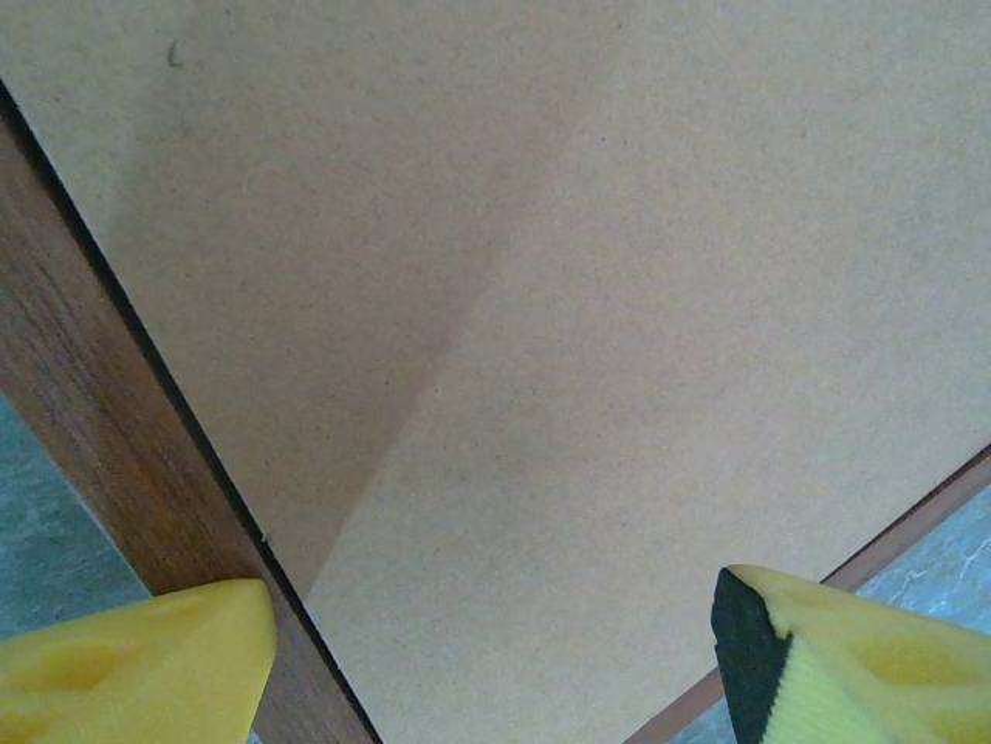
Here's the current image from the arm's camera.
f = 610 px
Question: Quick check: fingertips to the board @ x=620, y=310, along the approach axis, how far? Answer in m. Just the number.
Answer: 0.04

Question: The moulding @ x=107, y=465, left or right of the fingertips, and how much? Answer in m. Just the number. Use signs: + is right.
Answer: -0.05

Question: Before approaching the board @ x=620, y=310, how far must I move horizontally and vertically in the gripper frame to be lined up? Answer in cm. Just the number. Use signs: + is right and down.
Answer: [+2, -3]

